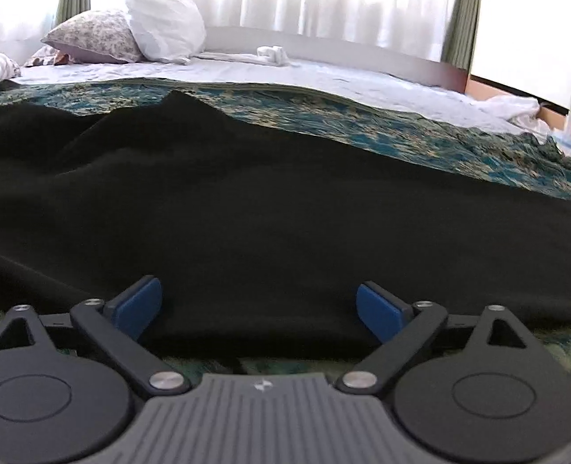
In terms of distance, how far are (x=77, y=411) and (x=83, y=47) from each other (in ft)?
4.395

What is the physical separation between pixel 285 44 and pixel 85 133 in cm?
161.5

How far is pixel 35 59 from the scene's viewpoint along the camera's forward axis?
1.086 m

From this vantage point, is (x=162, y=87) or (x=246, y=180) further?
(x=162, y=87)

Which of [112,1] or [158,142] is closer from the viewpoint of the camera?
[158,142]

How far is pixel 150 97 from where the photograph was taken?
0.493 meters

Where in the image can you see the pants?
[269,211]

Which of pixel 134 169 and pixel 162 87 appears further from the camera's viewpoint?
pixel 162 87

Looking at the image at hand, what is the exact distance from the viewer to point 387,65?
1.628 meters

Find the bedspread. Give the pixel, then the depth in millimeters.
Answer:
(446, 140), 526 millimeters

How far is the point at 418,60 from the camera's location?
160.7cm

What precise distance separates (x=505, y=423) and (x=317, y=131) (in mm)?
429

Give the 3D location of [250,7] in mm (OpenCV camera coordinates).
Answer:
(-173, -1190, 1459)

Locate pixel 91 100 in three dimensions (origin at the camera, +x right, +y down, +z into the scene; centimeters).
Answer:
(-32.7, -21.8, 45.8)

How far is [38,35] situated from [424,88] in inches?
79.90

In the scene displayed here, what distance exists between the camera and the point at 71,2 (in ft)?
3.901

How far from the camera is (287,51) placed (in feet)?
5.207

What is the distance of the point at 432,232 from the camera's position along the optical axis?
206 millimetres

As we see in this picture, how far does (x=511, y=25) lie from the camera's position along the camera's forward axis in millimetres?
1047
